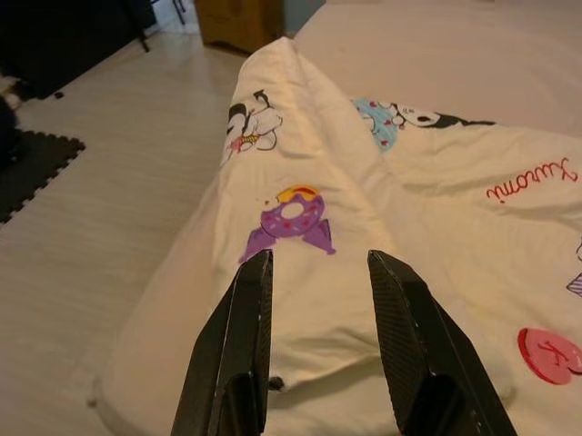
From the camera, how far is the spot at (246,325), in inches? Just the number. 3
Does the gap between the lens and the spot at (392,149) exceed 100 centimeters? No
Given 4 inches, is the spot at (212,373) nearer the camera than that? Yes
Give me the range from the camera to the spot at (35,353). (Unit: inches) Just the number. 35
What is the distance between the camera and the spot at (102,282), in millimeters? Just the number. 990
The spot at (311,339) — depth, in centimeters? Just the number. 34
